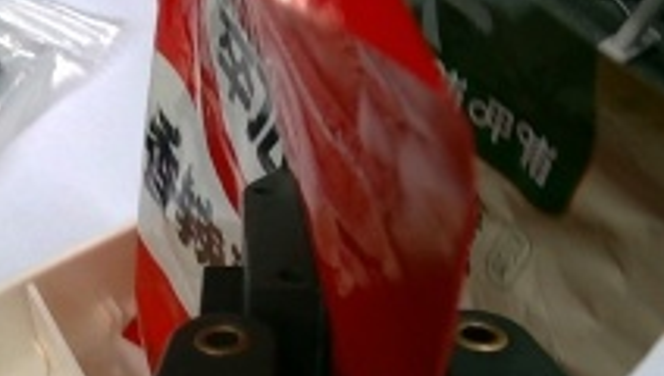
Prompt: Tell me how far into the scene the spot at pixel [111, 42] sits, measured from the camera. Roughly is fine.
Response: roughly 33 centimeters

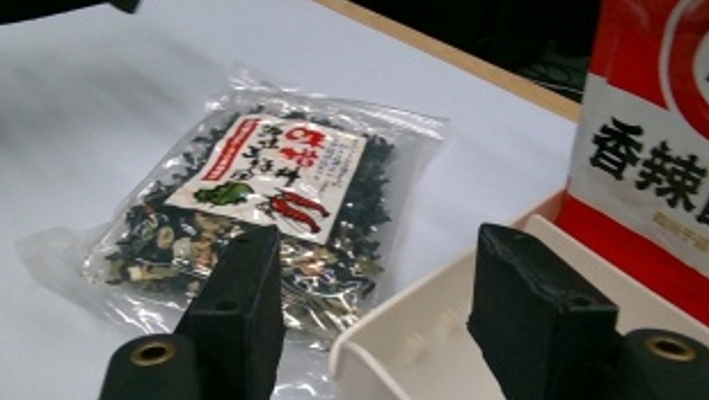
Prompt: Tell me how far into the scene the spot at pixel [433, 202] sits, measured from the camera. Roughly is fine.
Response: roughly 35 centimeters

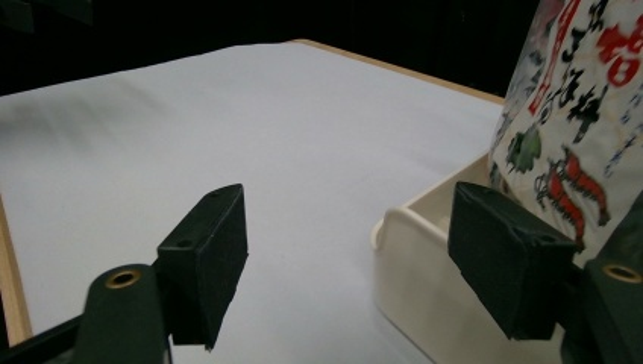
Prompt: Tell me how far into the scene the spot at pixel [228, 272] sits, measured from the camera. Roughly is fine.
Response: roughly 8 centimeters

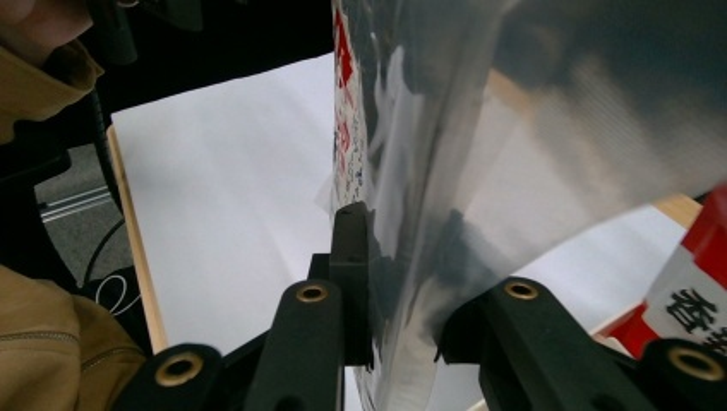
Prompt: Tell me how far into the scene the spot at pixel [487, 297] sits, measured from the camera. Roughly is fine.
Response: roughly 7 centimeters

